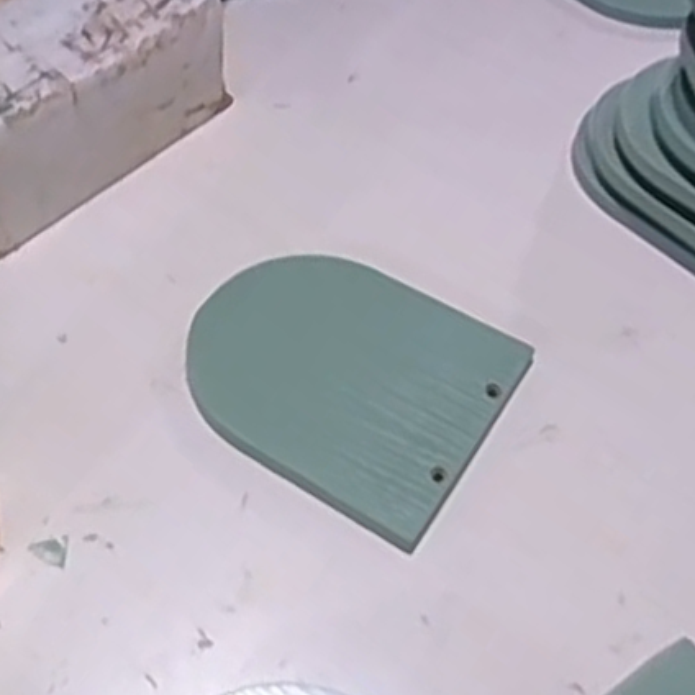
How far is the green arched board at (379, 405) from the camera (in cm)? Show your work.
Endpoints: (210, 296), (475, 456)
Real size: about 17.2 cm
Apparent size = sqrt((475 - 210)^2 + (456 - 296)^2) = 310 px
Focal length: about 1020 px
Depth = focal length * real size / apparent size = 1020 * 17.2 / 310 = 56.6 cm
